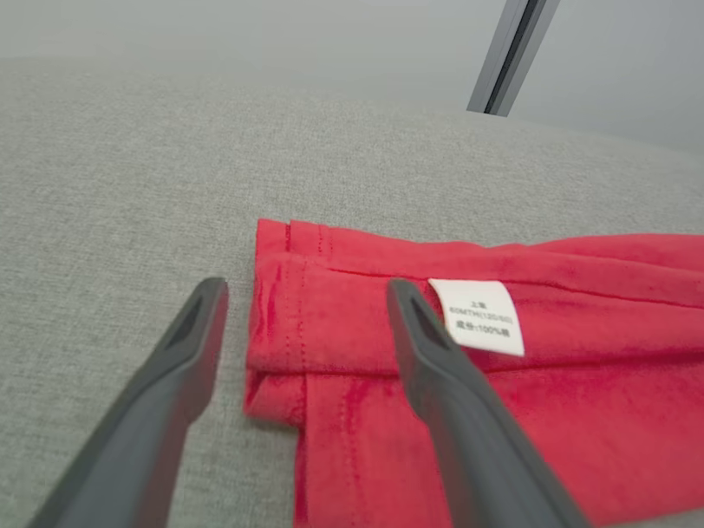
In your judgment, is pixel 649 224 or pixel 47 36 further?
pixel 47 36

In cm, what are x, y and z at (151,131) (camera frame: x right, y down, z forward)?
(-12.7, -8.4, 25.9)

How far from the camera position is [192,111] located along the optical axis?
291 millimetres

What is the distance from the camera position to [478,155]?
11.72 inches

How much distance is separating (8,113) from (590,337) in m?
0.353

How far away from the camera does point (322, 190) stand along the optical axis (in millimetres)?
235

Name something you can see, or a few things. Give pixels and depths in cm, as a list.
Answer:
- care label (478, 315): 15.0 cm

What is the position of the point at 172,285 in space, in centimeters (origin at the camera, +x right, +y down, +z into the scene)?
(-7.3, 0.9, 16.8)

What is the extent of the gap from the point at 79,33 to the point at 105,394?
68.3 cm

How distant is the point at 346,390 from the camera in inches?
5.47

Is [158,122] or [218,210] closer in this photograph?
[218,210]

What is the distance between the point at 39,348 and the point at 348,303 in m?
0.109

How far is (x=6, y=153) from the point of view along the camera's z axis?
0.222 metres

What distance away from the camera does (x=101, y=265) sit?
0.170 metres

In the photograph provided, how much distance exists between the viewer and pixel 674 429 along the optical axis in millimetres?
155

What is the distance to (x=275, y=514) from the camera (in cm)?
11.9

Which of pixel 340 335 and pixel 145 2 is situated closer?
pixel 340 335

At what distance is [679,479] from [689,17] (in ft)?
2.354
